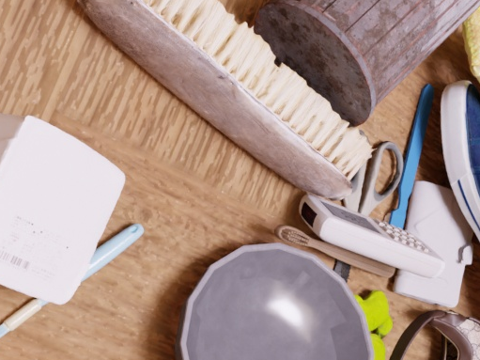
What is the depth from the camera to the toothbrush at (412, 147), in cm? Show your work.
Opposite edges: (427, 83), (395, 226)
Actual size across the line of sight ≈ 14.2 cm
Apparent size = √((427 − 395)² + (226 − 83)²) = 147 px
Focal length ≈ 860 px
Distance from the camera = focal length × actual size ÷ apparent size = 860 × 14.2 ÷ 147 = 83.1 cm
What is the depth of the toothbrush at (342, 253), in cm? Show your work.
Opposite edges: (276, 229), (394, 273)
Actual size across the line of sight ≈ 11.1 cm
Apparent size = √((394 − 276)² + (273 − 229)²) = 126 px
Distance from the camera = focal length × actual size ÷ apparent size = 860 × 11.1 ÷ 126 = 75.8 cm
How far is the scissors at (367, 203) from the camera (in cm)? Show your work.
Opposite edges: (374, 147), (348, 277)
Actual size across the line of sight ≈ 12.0 cm
Apparent size = √((374 − 348)² + (277 − 147)²) = 133 px
Distance from the camera = focal length × actual size ÷ apparent size = 860 × 12.0 ÷ 133 = 77.6 cm
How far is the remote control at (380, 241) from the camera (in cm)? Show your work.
Opposite edges: (300, 211), (444, 266)
Actual size across the line of sight ≈ 13.6 cm
Apparent size = √((444 − 300)² + (266 − 211)²) = 154 px
Distance from the camera = focal length × actual size ÷ apparent size = 860 × 13.6 ÷ 154 = 75.9 cm
